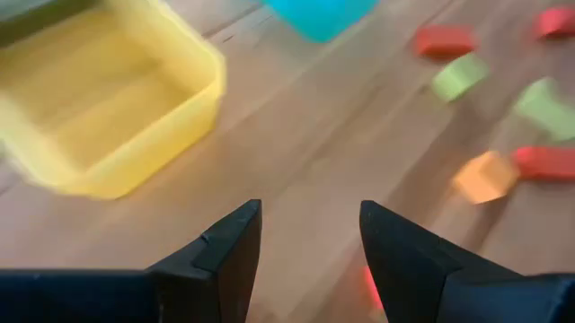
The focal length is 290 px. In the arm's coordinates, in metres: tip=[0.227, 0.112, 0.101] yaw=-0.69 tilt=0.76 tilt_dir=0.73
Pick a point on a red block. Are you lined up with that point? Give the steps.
Red block: at (444, 41)
Going straight down, the gripper lands at: (281, 251)
Offset right in the picture ~ 0.173 m
Offset up in the picture ~ 0.219 m
Picture right, in the arm's axes = (cos(yaw), sin(yaw)) = (cos(-0.69), sin(-0.69)) = (0.771, -0.637)
Picture up, in the arm's axes = (-sin(yaw), cos(yaw)) = (0.637, 0.771)
Move = offset right * picture right + offset up * picture up = 0.173 * (0.771, -0.637) + 0.219 * (0.637, 0.771) = (0.273, 0.059) m
Goal = tip + move = (0.227, 0.112) + (0.273, 0.059) = (0.500, 0.171) m
Distance to move = sqrt(0.273**2 + 0.059**2) = 0.279 m
Lined up (within 0.02 m)? 0.279 >= 0.02, so no
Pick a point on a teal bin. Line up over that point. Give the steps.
Teal bin: at (320, 18)
Going straight down, the gripper lands at: (281, 251)
Offset right in the picture ~ 0.032 m
Offset up in the picture ~ 0.214 m
Picture right, in the arm's axes = (cos(yaw), sin(yaw)) = (cos(-0.69), sin(-0.69)) = (0.771, -0.637)
Picture up, in the arm's axes = (-sin(yaw), cos(yaw)) = (0.637, 0.771)
Move = offset right * picture right + offset up * picture up = 0.032 * (0.771, -0.637) + 0.214 * (0.637, 0.771) = (0.161, 0.145) m
Goal = tip + move = (0.227, 0.112) + (0.161, 0.145) = (0.388, 0.257) m
Distance to move = sqrt(0.161**2 + 0.145**2) = 0.217 m
Lined up before the move (within 0.02 m)? 0.217 >= 0.02, so no
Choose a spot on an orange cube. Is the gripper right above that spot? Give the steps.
Orange cube: at (486, 178)
Going straight down, the gripper lands at: (281, 251)
Offset right in the picture ~ 0.168 m
Offset up in the picture ~ 0.057 m
Picture right, in the arm's axes = (cos(yaw), sin(yaw)) = (cos(-0.69), sin(-0.69)) = (0.771, -0.637)
Picture up, in the arm's axes = (-sin(yaw), cos(yaw)) = (0.637, 0.771)
Move = offset right * picture right + offset up * picture up = 0.168 * (0.771, -0.637) + 0.057 * (0.637, 0.771) = (0.166, -0.063) m
Goal = tip + move = (0.227, 0.112) + (0.166, -0.063) = (0.393, 0.049) m
Distance to move = sqrt(0.166**2 + (-0.063)**2) = 0.178 m
Lined up (within 0.02 m)? 0.178 >= 0.02, so no
